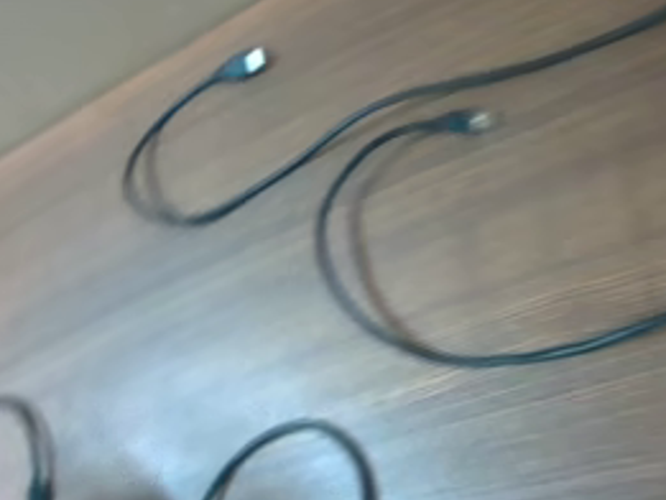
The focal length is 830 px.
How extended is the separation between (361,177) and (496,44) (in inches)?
5.30

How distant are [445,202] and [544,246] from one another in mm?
80

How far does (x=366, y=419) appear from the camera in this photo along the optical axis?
53.5 cm

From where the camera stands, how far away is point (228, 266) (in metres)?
0.646

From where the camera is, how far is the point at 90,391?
68.8 cm

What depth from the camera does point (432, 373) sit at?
0.517m

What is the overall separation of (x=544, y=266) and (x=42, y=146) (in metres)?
0.552

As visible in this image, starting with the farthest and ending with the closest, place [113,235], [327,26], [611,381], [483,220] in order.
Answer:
[113,235], [327,26], [483,220], [611,381]

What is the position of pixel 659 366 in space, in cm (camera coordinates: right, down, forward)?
(17.8, 6.3, 44.1)

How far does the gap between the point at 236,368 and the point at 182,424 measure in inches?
2.33

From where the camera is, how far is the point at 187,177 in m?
0.705

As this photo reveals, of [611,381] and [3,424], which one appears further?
[3,424]

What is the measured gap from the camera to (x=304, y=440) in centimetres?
55.7

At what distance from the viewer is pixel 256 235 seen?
639 millimetres

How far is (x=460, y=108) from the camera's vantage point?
56.8 centimetres

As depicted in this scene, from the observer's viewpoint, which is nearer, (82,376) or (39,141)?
(82,376)

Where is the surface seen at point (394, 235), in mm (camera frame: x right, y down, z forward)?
(43, -10, 566)

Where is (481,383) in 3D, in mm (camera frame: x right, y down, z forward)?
(90, 80, 497)

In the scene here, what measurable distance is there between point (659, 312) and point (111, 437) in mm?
422

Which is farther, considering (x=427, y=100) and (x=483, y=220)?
(x=427, y=100)

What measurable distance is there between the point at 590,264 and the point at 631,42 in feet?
0.487

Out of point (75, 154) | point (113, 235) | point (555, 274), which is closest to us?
point (555, 274)

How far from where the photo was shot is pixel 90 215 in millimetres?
762
